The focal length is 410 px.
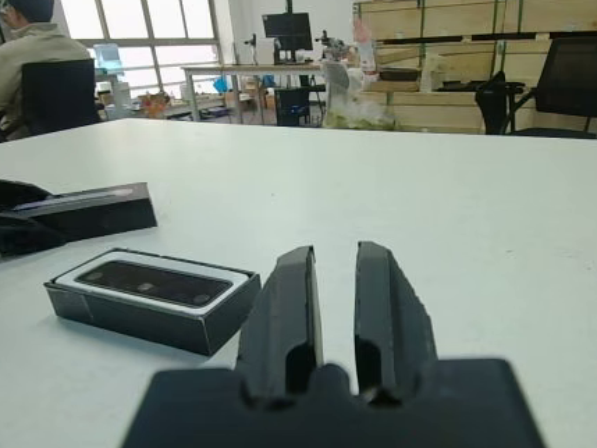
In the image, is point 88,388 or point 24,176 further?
point 24,176

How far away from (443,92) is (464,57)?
0.240m

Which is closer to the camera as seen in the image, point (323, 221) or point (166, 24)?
point (323, 221)

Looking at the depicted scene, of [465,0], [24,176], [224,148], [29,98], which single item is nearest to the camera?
[24,176]

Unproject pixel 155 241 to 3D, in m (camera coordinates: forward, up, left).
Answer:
(0.338, -0.015, 0.112)

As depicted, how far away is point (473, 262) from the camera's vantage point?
26.0 centimetres

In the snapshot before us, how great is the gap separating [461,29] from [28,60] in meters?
2.233

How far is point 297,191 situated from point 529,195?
229 mm

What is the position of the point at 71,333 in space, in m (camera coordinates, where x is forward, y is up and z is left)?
(0.225, -0.058, 0.119)

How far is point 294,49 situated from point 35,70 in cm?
236.3

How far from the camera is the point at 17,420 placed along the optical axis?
168 mm

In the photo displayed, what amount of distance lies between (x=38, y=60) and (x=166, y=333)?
7.196 ft

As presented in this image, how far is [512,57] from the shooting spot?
2350mm

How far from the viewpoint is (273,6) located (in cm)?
432.8

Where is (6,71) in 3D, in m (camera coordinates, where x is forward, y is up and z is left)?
(1.929, 0.630, 1.218)

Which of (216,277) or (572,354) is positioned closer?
(572,354)

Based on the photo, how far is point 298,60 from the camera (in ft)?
13.120

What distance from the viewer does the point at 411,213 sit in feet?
1.160

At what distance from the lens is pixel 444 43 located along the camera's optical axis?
8.487 ft

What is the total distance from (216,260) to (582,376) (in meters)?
0.226

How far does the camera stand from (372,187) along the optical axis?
0.432 m

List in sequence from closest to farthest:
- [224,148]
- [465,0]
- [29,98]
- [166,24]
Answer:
[224,148] < [29,98] < [465,0] < [166,24]

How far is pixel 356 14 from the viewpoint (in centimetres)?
287.7
